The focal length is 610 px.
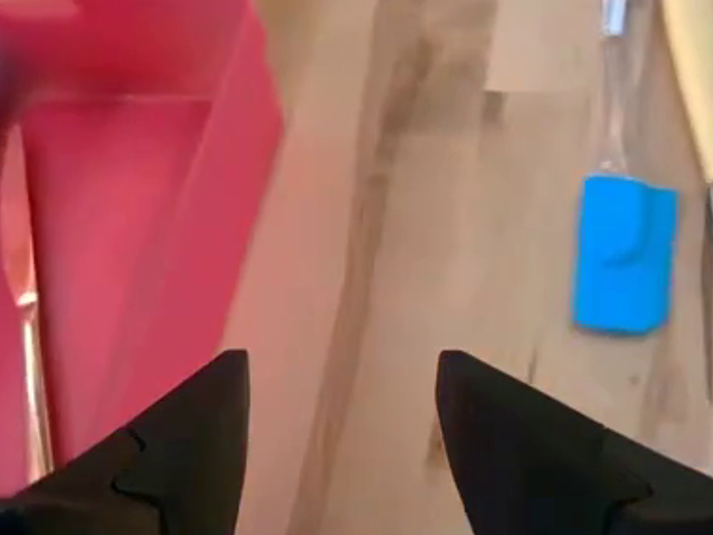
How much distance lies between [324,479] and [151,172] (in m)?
0.172

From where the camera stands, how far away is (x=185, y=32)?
0.889ft

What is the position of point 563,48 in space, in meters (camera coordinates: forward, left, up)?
(0.279, -0.090, 0.097)

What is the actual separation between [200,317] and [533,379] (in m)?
0.124

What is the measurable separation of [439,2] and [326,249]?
0.140 m

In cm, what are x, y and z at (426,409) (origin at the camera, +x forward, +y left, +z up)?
(22.6, -2.5, -5.2)

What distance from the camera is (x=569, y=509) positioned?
68mm

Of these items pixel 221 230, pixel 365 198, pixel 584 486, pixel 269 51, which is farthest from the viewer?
pixel 269 51

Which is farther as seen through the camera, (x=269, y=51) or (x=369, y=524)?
(x=269, y=51)

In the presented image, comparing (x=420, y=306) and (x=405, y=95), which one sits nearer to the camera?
(x=420, y=306)

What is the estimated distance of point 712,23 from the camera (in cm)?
26.1

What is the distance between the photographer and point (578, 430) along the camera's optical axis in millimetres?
78

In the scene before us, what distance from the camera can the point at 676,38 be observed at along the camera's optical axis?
0.859ft

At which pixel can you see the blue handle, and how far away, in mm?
[621,253], 230 mm

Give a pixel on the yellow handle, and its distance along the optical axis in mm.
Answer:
(698, 57), 256 mm

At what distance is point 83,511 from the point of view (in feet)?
0.133

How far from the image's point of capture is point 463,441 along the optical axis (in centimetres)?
9.6

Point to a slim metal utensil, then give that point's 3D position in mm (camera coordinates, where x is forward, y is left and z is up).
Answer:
(23, 302), at (271, 157, -16)

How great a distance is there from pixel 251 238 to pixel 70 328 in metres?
0.094

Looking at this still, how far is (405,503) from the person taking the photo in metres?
0.214
